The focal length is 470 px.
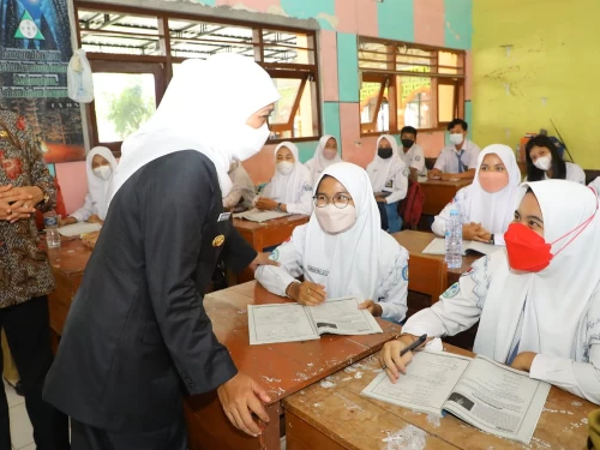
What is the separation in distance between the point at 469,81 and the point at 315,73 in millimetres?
3259

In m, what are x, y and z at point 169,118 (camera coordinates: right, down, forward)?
(-0.29, -0.24, 1.04)

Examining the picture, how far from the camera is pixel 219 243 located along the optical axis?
1035mm

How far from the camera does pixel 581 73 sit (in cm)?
631

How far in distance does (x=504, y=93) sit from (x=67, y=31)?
239 inches

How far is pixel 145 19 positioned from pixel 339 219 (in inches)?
139

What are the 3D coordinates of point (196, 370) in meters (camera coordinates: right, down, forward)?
(-0.20, 0.28, 0.92)

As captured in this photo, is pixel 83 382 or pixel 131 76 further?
pixel 131 76

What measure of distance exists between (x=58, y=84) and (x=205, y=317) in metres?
3.57

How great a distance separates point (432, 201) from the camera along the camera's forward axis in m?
5.31

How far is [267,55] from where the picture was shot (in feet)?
17.0

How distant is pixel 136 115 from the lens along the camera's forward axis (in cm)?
438

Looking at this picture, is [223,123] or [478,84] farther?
[478,84]

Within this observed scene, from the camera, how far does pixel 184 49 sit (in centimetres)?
463

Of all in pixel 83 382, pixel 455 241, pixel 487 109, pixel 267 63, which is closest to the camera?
pixel 83 382

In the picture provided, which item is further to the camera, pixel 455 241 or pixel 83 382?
pixel 455 241

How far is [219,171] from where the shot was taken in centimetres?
97

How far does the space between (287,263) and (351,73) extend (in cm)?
442

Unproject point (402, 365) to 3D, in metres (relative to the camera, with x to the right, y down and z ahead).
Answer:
(0.25, 0.34, 1.11)

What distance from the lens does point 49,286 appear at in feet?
5.35

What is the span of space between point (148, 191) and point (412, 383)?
0.72 meters

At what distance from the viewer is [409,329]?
136 centimetres

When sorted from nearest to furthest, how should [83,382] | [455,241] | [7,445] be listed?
[83,382]
[7,445]
[455,241]
